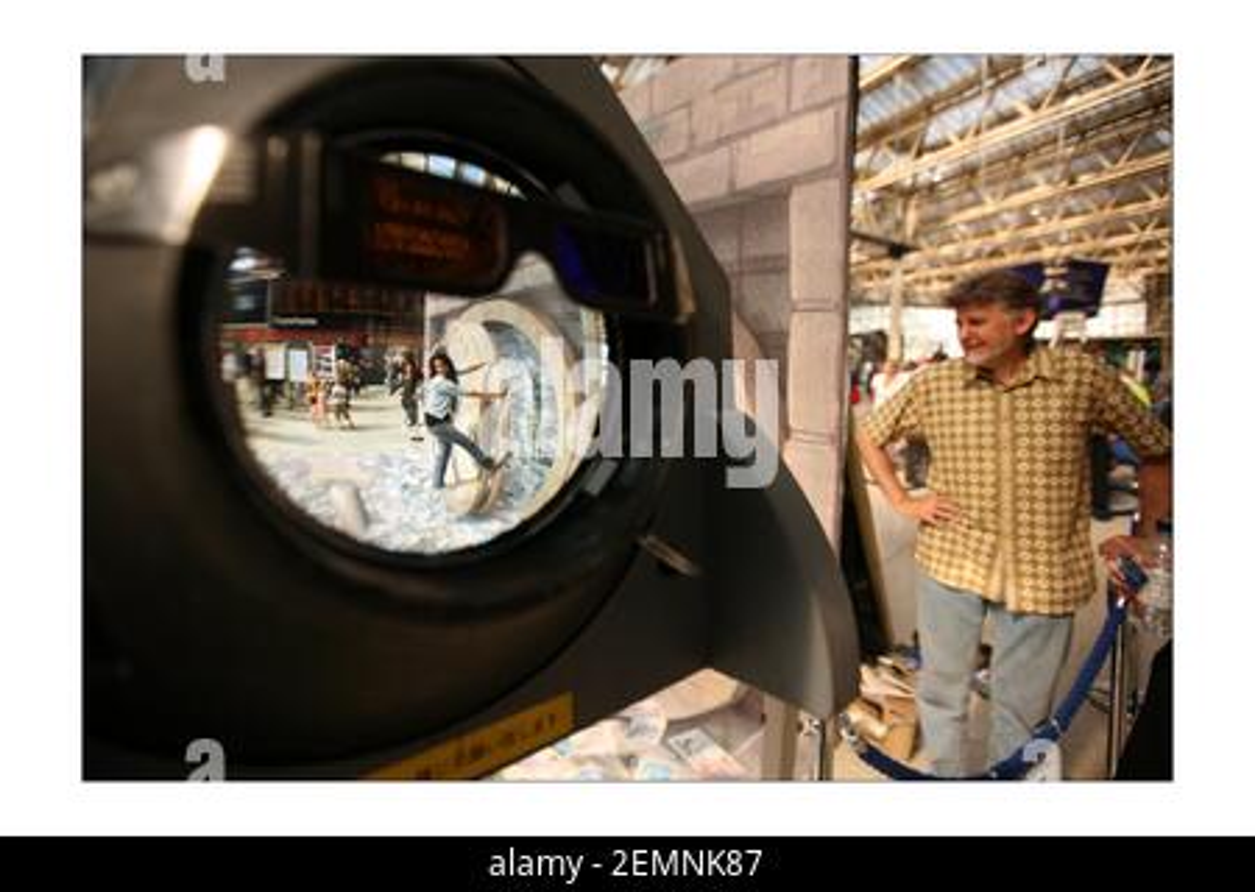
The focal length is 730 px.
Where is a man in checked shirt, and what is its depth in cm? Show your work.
Pixel: (1005, 508)
Edges: (955, 776), (1027, 285)
Size in the image = √((1027 - 955)² + (776 - 285)²) = 496 px
Physical size ≈ 124.9 cm
Distance = focal length · physical size / size in the image = 730 · 124.9 / 496 = 183.8 cm
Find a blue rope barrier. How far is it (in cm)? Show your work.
Pixel: (1030, 742)
Edges: (885, 776), (1128, 611)
Size in the image = √((1128 - 885)² + (776 - 611)²) = 294 px
Physical size ≈ 75.7 cm
Distance = focal length · physical size / size in the image = 730 · 75.7 / 294 = 188.0 cm
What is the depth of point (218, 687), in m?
1.04
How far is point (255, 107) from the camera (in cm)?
100.5
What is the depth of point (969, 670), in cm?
200.1
